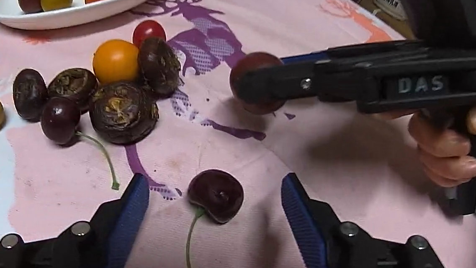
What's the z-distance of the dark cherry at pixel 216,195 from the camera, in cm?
13 centimetres.
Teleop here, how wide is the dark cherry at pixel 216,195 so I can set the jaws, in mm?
29 millimetres.
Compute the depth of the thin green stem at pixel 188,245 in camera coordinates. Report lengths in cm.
12 centimetres.
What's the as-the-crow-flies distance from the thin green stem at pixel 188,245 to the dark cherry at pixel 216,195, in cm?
3 centimetres.
